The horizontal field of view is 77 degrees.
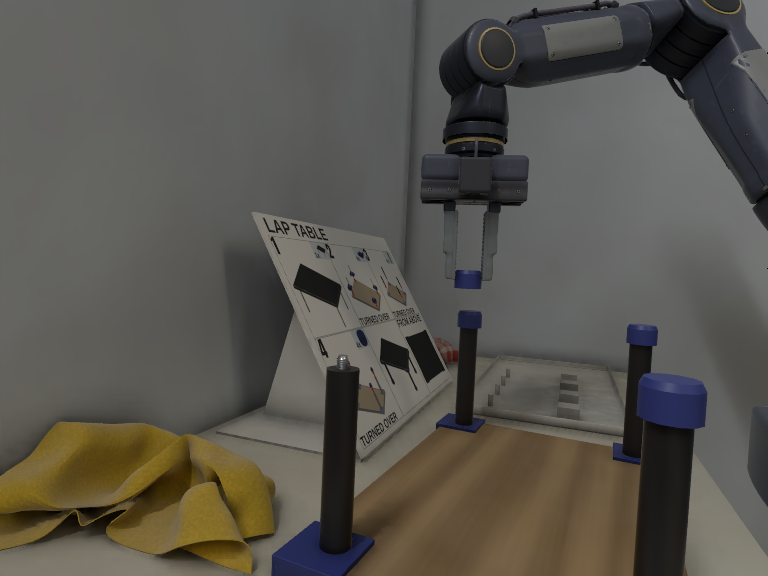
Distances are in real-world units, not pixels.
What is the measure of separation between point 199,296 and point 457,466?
34.6cm

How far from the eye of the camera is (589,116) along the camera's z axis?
3.616 feet

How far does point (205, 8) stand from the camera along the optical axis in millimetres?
554

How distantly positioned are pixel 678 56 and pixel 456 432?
21.24 inches

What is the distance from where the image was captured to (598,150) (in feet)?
3.599

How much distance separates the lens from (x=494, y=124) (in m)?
0.499

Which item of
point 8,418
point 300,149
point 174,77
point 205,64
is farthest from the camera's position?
point 300,149

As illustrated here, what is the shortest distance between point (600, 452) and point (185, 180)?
54.9cm

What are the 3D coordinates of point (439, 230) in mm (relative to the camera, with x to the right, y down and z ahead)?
(140, -145, 1232)

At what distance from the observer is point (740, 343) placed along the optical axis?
39.75 inches

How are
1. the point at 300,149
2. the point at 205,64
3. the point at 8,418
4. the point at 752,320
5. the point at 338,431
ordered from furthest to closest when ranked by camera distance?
the point at 752,320, the point at 300,149, the point at 205,64, the point at 8,418, the point at 338,431

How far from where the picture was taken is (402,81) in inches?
46.29

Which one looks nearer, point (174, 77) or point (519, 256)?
point (174, 77)

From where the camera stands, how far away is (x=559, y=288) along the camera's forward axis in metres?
1.133

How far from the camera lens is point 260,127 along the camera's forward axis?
663 millimetres

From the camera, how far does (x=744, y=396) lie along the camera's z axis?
1.009 metres

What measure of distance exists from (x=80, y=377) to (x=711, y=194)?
3.797 feet

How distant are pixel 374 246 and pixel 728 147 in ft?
1.733

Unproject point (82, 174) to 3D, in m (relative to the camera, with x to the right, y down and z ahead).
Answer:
(-0.265, -0.100, 0.428)

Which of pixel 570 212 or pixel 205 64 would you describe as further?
pixel 570 212

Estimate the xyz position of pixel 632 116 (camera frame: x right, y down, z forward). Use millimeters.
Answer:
(547, -377, 1071)

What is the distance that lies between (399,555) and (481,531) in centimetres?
7.1

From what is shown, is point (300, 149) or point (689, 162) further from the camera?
point (689, 162)
